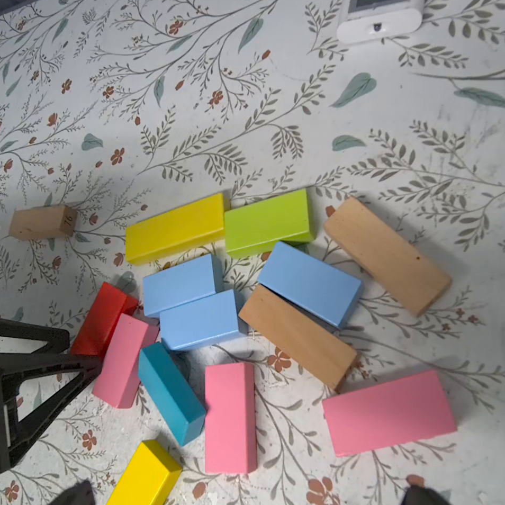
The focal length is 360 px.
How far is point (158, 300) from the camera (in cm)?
26.2
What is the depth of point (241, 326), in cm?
23.5
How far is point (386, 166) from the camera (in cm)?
23.0
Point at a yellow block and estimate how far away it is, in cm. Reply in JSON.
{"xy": [138, 496], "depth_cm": 22.9}
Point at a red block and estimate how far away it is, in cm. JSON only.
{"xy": [114, 304], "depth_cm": 27.6}
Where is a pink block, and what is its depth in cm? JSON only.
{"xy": [396, 412], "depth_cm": 18.2}
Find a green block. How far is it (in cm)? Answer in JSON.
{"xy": [273, 221], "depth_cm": 23.9}
